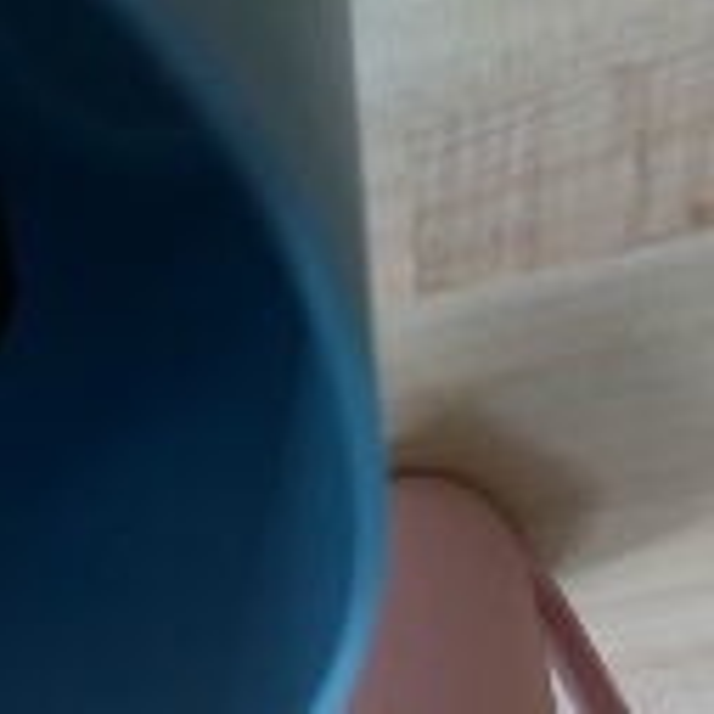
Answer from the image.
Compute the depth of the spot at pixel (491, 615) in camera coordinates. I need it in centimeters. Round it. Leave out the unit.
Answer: 16
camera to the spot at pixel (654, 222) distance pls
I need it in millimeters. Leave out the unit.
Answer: 154
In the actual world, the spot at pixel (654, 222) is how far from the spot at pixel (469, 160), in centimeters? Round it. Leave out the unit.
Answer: 4
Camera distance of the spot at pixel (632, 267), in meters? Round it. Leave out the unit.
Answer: 0.16
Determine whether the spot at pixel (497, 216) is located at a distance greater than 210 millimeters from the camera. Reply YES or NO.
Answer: NO.
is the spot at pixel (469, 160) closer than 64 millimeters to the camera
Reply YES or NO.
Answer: NO.
